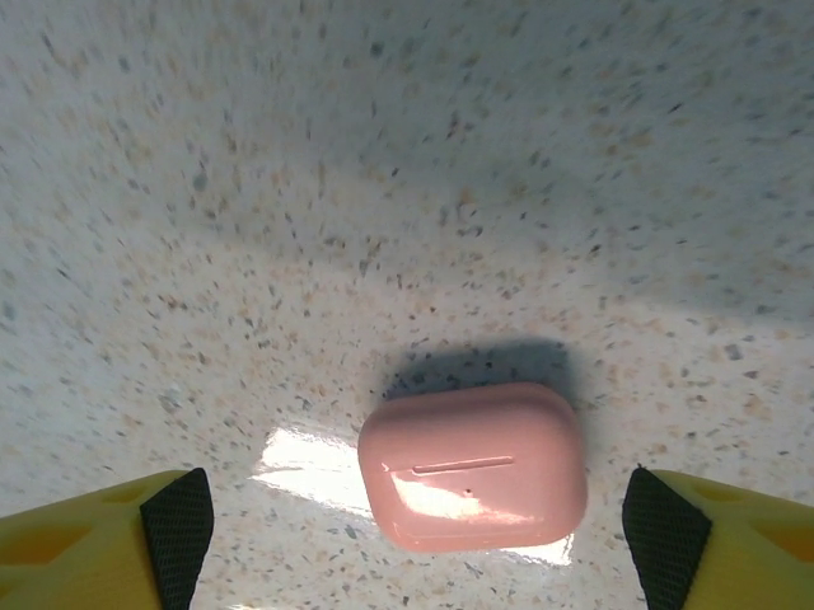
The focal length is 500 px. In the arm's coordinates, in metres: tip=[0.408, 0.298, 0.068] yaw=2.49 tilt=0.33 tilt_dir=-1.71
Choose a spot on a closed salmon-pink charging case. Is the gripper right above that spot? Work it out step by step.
Closed salmon-pink charging case: pixel (473, 465)
Spot straight below the gripper: (438, 421)
Error right in the picture: about 0.009 m
Error up in the picture: about -0.011 m
Picture right, in the arm's axes = (cos(yaw), sin(yaw)) = (cos(2.49), sin(2.49)) = (-0.795, 0.606)
Picture up, in the arm's axes = (-sin(yaw), cos(yaw)) = (-0.606, -0.795)
Move = error right * picture right + error up * picture up = 0.009 * (-0.795, 0.606) + (-0.011) * (-0.606, -0.795) = (0.000, 0.014) m
Goal = tip + move = (0.408, 0.298) + (0.000, 0.014) = (0.408, 0.312) m
Length of the move = sqrt(0.000^2 + 0.014^2) = 0.014 m
Lined up (within 0.02 m)? 0.014 < 0.02, so yes
